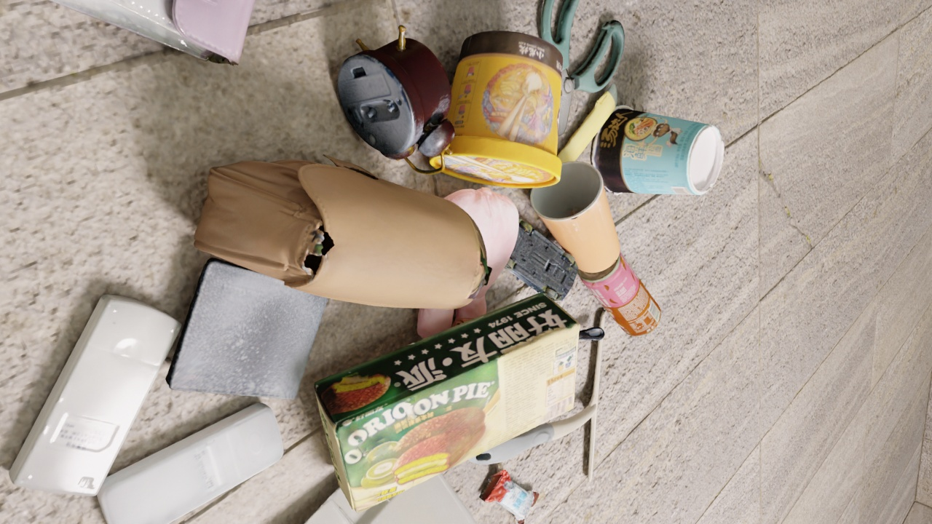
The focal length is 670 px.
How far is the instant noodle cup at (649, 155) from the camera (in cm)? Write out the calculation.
Opposite edges: (592, 142), (721, 169)
Actual size ≈ 15.4 cm
Apparent size = √((721 - 592)² + (169 - 142)²) = 132 px
Depth = focal length · actual size / apparent size = 670 · 15.4 / 132 = 78.2 cm
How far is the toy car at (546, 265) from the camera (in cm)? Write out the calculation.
Opposite edges: (515, 243), (573, 285)
Actual size ≈ 7.8 cm
Apparent size = √((573 - 515)² + (285 - 243)²) = 72 px
Depth = focal length · actual size / apparent size = 670 · 7.8 / 72 = 72.6 cm
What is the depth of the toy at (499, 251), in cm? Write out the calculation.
Opposite edges: (483, 187), (448, 328)
Actual size ≈ 14.0 cm
Apparent size = √((483 - 448)² + (328 - 187)²) = 145 px
Depth = focal length · actual size / apparent size = 670 · 14.0 / 145 = 64.7 cm
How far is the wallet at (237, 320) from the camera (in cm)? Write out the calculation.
Opposite edges: (248, 269), (208, 393)
Actual size ≈ 10.1 cm
Apparent size = √((248 - 208)² + (393 - 269)²) = 130 px
Depth = focal length · actual size / apparent size = 670 · 10.1 / 130 = 52.1 cm
